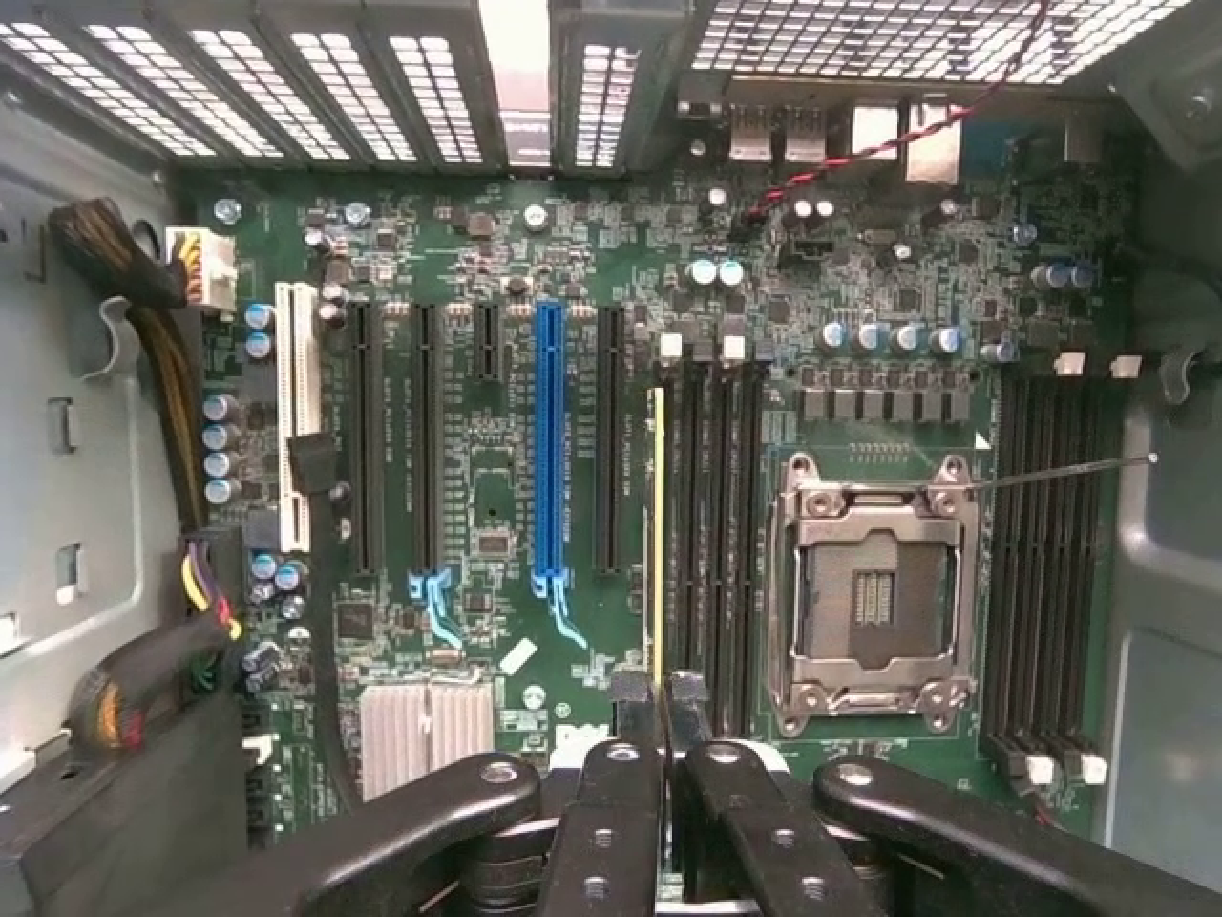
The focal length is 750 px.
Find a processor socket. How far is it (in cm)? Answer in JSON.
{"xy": [867, 591], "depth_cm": 26.8}
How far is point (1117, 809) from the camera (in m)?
0.28
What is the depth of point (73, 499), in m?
0.20
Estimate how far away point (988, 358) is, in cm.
26.4
